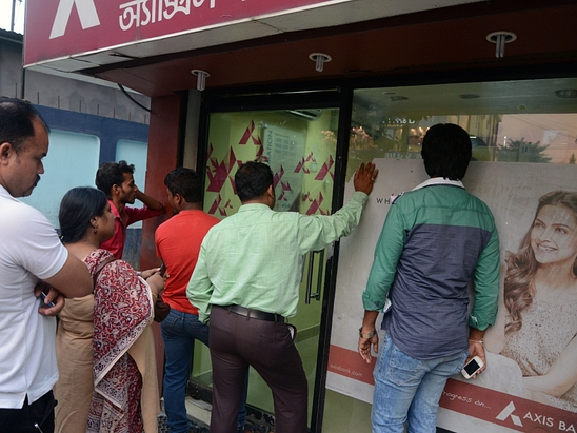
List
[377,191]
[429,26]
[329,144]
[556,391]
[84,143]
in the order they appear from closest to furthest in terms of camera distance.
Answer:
1. [429,26]
2. [556,391]
3. [377,191]
4. [329,144]
5. [84,143]

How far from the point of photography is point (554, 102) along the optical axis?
247 cm

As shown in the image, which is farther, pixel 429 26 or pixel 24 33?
pixel 24 33

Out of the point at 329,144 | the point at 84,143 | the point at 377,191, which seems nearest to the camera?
the point at 377,191

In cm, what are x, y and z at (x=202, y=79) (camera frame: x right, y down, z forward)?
(-62, -99, 322)

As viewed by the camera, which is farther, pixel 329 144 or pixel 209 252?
pixel 329 144

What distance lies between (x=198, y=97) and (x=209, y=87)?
7.2 inches

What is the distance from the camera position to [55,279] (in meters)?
1.61

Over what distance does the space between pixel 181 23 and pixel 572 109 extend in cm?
220

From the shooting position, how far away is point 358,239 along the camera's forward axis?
119 inches

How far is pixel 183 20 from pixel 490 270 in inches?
85.0

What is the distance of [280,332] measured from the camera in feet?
8.13

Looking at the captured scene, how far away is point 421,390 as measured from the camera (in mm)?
2423

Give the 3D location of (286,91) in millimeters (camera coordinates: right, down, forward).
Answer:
(-13, -964, 3422)

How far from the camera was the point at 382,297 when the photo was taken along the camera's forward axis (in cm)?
239

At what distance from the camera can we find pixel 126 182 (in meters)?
3.59

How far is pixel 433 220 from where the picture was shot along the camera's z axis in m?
2.28

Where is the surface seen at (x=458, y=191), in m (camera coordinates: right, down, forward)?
(0.89, -0.13, 2.34)

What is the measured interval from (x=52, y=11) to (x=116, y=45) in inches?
35.0

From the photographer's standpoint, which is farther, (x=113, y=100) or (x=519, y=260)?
(x=113, y=100)

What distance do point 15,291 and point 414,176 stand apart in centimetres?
220

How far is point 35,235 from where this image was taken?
1.53 metres

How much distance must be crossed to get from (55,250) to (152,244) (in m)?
2.66
